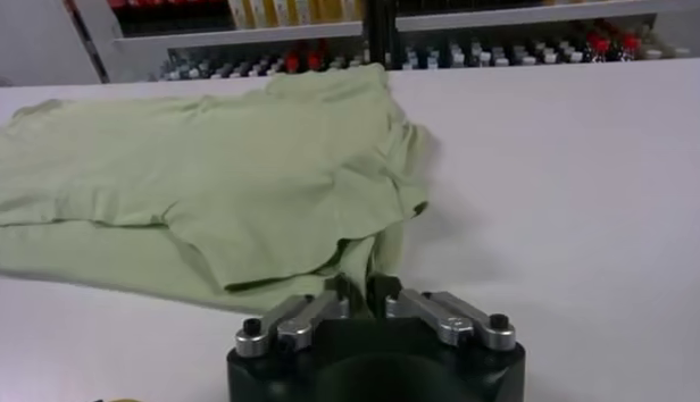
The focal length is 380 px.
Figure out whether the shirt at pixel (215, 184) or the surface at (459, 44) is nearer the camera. shirt at pixel (215, 184)
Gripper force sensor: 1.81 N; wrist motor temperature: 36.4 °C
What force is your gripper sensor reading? My gripper force sensor reads 1.81 N.
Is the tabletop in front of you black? No, the tabletop is white.
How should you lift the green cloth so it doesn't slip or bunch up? Pinch an edge firmly and lift slowly.
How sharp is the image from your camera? The image is somewhat soft and grainy, with little fine detail.
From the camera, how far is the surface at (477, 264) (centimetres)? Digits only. 25.1
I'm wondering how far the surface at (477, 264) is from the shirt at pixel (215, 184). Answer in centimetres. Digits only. 24.2
